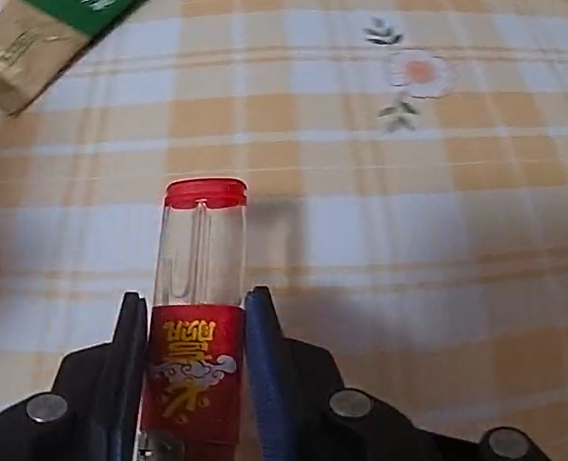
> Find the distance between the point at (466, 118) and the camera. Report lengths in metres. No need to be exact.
about 0.20 m
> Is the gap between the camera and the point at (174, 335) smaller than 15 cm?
yep
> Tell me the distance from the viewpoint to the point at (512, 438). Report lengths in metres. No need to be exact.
about 0.08 m
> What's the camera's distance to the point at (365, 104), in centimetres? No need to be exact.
about 20 cm
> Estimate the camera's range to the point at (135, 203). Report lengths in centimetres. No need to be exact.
about 18 cm
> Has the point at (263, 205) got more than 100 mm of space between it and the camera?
yep
